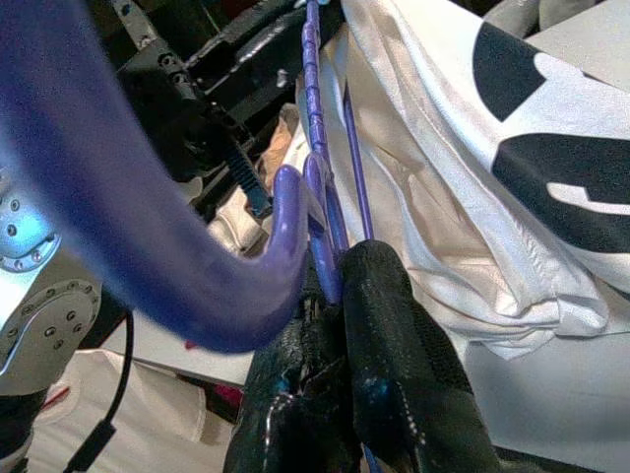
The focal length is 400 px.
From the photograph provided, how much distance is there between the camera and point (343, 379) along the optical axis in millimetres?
64

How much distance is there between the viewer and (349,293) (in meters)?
0.072

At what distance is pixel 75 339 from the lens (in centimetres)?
22.3

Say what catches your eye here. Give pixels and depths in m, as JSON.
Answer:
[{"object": "hook", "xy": [108, 207], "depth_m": 0.046}]

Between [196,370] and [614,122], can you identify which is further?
[196,370]

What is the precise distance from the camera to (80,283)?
21.3 cm

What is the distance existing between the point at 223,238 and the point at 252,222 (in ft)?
0.180

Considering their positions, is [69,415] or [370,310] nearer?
[370,310]

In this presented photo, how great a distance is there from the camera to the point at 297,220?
0.067m

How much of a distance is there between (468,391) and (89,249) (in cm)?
5.7

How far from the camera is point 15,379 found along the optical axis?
205mm

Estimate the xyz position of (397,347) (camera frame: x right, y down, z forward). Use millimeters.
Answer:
(12, 17, 61)

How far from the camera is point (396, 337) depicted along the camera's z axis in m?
0.062

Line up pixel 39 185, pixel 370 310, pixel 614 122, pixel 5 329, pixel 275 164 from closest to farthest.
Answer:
pixel 39 185, pixel 370 310, pixel 614 122, pixel 5 329, pixel 275 164

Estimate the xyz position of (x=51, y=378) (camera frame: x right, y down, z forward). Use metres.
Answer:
(-0.149, 0.082, 0.224)

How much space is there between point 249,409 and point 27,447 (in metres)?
0.264

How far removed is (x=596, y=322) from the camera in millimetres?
233

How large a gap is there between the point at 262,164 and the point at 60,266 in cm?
33.8
